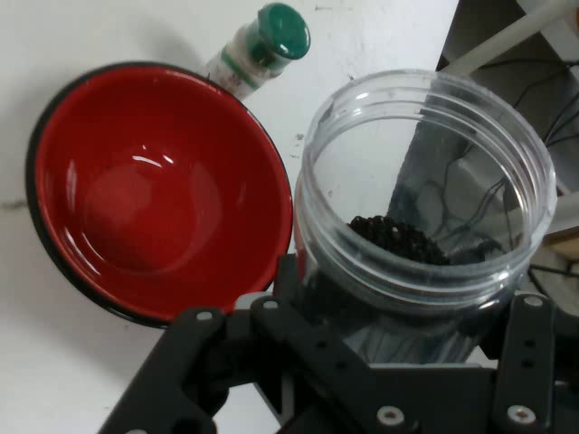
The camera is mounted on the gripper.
For this photo, is pixel (168,155) or pixel (80,388) closer to the camera? Answer: pixel (80,388)
For this photo, is pixel (384,265) or pixel (13,180) closer to the camera? Answer: pixel (384,265)
For this photo, is pixel (415,330) or pixel (539,366) closer to the camera? Answer: pixel (539,366)
For the log: distance between pixel (415,330) and pixel (254,278)? (in metres) No need to be exact. Just the number. Answer: 0.19
How far does the camera sit from pixel (254,278)? (in metres) No need to be exact. Just the number. Answer: 0.32
Checking: how far is pixel (80,388) from pixel (539,366)? (in metres) No need to be exact. Just the number. Answer: 0.27
Next, the distance between pixel (384,265) and pixel (13,180). (in metres) No need to be exact. Just the number. Answer: 0.26
